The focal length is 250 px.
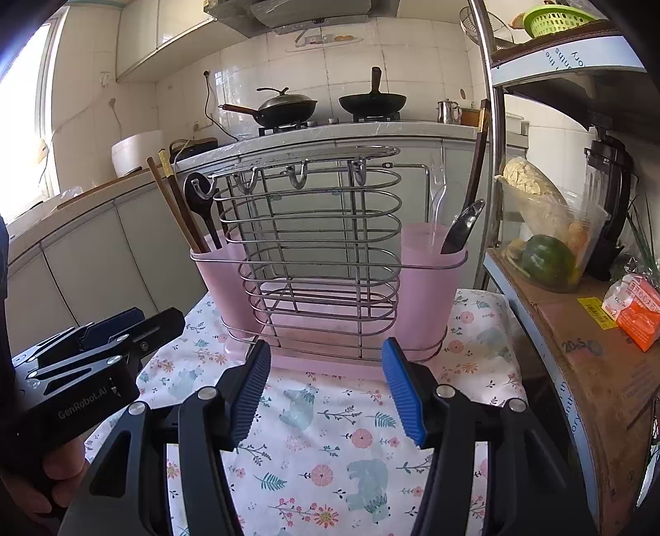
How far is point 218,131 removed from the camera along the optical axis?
1.32m

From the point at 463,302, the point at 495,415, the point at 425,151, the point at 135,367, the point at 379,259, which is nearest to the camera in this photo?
the point at 495,415

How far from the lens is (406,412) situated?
0.08 m

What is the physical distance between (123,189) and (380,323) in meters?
1.00

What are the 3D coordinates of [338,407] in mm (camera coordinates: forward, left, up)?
(249, -11, -135)

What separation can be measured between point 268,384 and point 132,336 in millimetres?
201

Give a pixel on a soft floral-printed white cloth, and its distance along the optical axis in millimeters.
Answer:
(330, 445), 211 millimeters

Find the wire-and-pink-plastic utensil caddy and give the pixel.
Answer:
[326, 264]

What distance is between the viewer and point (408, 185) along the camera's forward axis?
86.9cm

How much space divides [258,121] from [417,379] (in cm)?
127.2

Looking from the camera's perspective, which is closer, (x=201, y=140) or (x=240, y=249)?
(x=240, y=249)

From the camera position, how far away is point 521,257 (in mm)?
356

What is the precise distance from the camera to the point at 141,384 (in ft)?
0.90

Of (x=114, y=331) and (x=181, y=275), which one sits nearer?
(x=114, y=331)

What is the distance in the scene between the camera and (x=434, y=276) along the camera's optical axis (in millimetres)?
182

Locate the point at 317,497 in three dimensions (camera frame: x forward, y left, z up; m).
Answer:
(0.163, 0.010, -0.190)

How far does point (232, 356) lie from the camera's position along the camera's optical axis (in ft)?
0.97

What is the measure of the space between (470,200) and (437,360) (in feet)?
0.55

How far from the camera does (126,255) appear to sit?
0.74 metres
